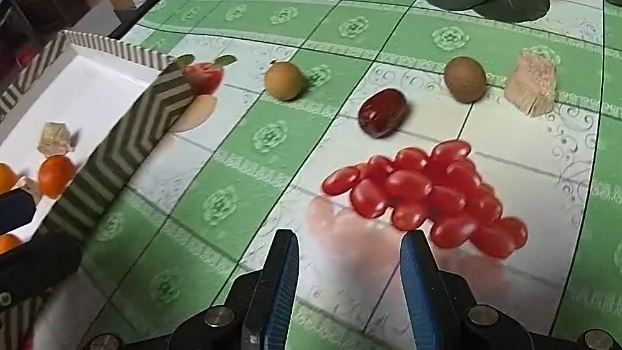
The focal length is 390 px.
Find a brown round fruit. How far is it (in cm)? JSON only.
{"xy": [464, 75], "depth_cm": 18.6}
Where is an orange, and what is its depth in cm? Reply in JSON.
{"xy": [57, 169], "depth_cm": 21.7}
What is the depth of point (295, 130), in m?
0.217
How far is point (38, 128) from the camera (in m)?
0.290
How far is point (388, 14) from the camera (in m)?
0.265
